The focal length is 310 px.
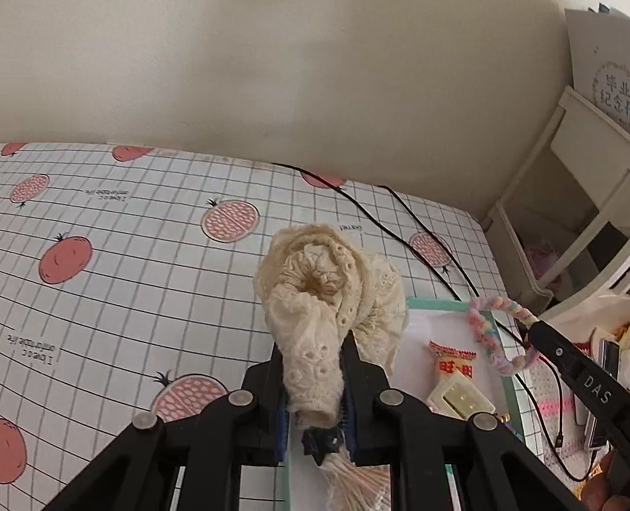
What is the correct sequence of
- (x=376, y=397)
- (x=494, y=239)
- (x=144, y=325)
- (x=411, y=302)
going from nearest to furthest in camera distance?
(x=376, y=397)
(x=144, y=325)
(x=411, y=302)
(x=494, y=239)

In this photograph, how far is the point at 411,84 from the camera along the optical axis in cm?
40.6

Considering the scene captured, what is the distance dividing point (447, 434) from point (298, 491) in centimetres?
20.1

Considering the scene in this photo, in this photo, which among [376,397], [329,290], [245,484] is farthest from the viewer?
[245,484]

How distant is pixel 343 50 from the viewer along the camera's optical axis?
0.371 metres

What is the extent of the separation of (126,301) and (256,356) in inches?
5.61

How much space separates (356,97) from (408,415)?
18.24 inches

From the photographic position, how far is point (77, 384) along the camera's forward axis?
199mm

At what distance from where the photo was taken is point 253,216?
0.375 m

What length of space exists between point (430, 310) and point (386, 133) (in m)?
0.303

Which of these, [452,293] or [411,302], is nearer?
[411,302]

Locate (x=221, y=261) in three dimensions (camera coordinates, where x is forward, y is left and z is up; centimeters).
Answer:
(32.3, 10.1, -0.6)

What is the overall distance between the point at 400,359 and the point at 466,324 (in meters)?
0.113

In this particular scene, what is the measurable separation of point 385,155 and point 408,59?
179 millimetres

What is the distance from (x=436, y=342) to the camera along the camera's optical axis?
316mm

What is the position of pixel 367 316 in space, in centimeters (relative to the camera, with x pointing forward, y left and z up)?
(11.6, -2.0, -2.3)

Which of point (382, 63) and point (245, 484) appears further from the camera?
point (382, 63)

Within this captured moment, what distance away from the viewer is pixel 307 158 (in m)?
0.516

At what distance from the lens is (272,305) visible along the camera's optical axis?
0.099m

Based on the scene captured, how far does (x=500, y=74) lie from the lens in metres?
0.365

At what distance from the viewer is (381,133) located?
47.8 cm

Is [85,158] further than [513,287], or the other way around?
[513,287]

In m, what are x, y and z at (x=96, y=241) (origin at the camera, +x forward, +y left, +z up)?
(0.296, 0.254, 0.018)
